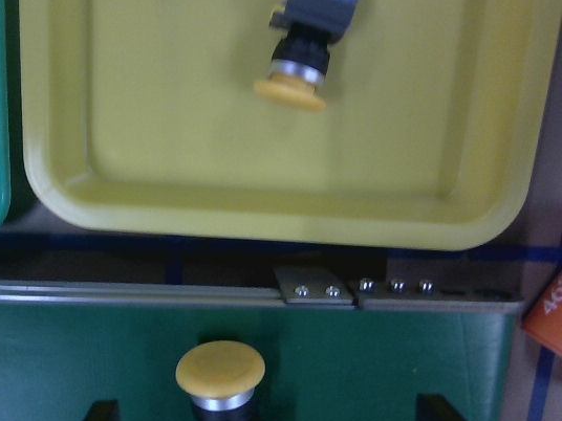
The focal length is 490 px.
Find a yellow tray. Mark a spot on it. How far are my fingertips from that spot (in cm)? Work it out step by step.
Where the fingertips would meet: pixel (264, 407), depth ≈ 16.0 cm
Yellow tray: pixel (150, 137), depth ≈ 27.6 cm
Forward = object depth - fingertip depth = 27.6 - 16.0 = 11.6 cm
Right of the fingertips ≈ -5.6 cm
Down from the fingertips ≈ -11.1 cm
Distance = sqrt(forward^2 + right^2 + down^2) = sqrt(11.6^2 + (-5.6)^2 + (-11.1)^2) = 17.0 cm
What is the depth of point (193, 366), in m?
0.218
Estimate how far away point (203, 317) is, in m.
0.230
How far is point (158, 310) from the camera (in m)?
0.230
